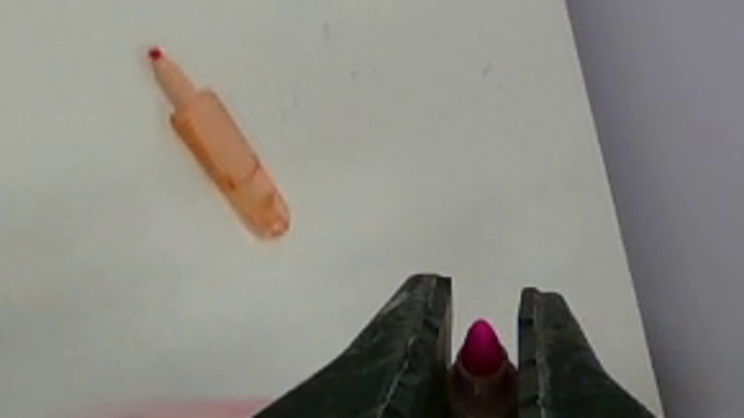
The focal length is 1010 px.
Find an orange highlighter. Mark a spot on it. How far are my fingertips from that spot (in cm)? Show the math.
Where the fingertips would meet: pixel (482, 306), depth ~ 14.9 cm
Orange highlighter: pixel (201, 119), depth ~ 49.9 cm
Forward = object depth - fingertip depth = 49.9 - 14.9 = 35.0 cm
Right of the fingertips ~ -15.4 cm
Down from the fingertips ~ -5.4 cm
Total distance = sqrt(forward**2 + right**2 + down**2) = sqrt(35.0**2 + (-15.4)**2 + (-5.4)**2) = 38.6 cm
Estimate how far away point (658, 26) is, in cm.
81.3
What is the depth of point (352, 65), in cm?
60.3
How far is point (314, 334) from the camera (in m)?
0.55
